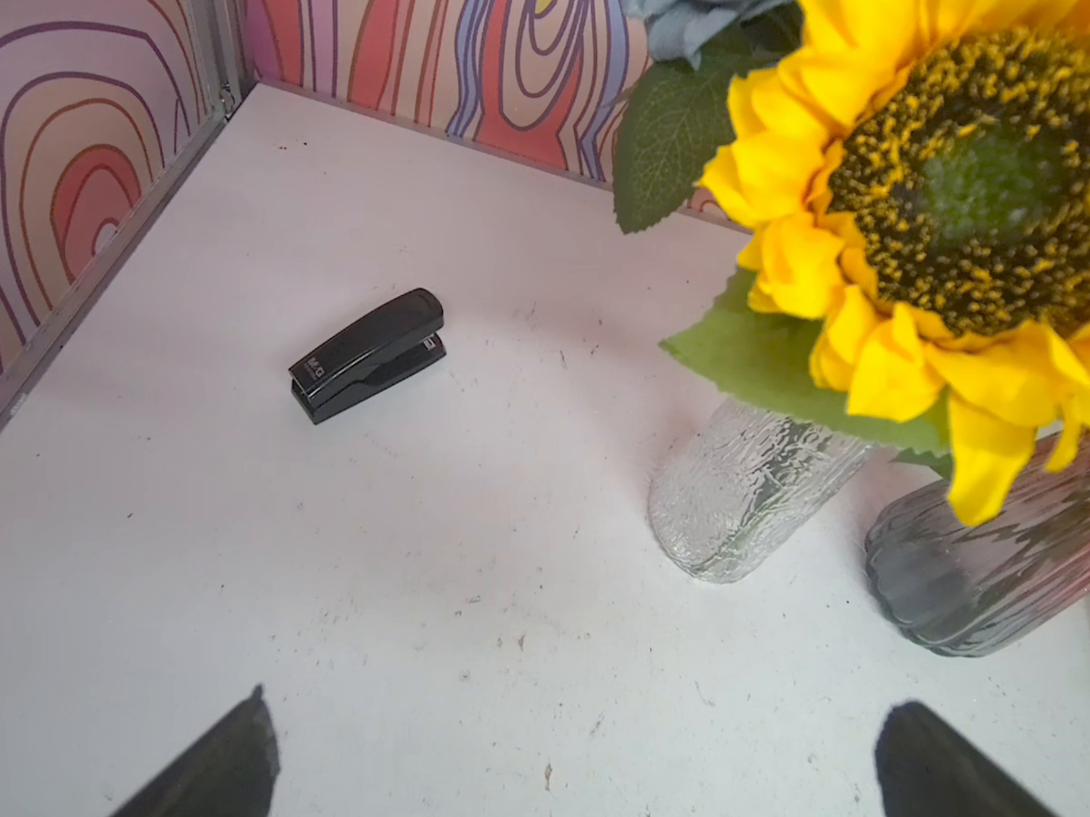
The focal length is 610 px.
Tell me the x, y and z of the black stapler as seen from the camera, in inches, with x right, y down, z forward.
(-4.5, -1.0, 15.2)
